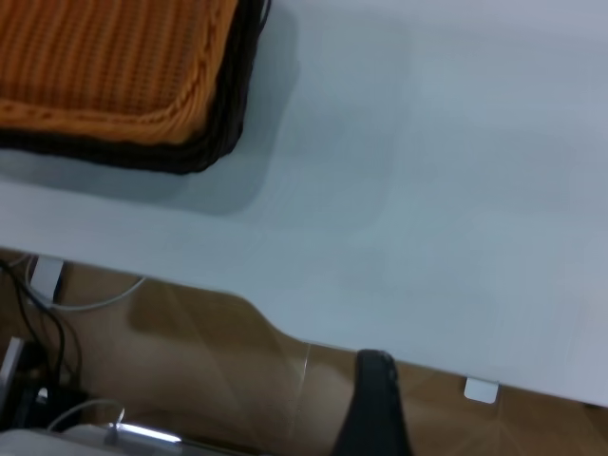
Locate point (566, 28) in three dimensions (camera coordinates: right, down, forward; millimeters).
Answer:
(214, -163, 466)

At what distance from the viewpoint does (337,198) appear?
458 millimetres

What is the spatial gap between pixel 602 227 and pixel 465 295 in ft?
0.367

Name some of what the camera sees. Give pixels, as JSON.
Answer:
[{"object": "tan-brown floor", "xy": [189, 351]}]

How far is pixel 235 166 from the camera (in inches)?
18.70

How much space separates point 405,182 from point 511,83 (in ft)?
0.383

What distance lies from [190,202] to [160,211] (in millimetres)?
26

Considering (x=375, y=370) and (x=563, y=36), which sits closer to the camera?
(x=375, y=370)

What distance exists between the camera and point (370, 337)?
43.2 cm

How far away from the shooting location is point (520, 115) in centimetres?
45.5

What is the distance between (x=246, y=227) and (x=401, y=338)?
14.8cm

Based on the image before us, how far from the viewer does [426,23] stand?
1.578 ft

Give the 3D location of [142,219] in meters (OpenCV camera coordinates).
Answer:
(-0.128, -0.011, 0.474)

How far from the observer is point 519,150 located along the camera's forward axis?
17.69 inches

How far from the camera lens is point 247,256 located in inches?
17.98

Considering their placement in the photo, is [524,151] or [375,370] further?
[524,151]

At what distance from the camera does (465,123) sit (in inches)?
18.08
